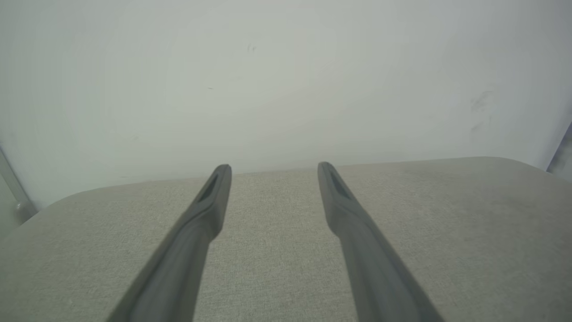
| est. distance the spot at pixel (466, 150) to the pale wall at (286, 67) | 71.6 centimeters |
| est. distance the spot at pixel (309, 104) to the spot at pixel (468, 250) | 46.0 centimeters |
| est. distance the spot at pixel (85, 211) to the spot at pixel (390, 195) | 52.2 centimeters |
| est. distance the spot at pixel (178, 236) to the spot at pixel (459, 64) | 83.6 centimeters |
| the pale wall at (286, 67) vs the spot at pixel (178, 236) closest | The spot at pixel (178, 236) |
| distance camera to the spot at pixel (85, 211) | 35.8 centimeters |
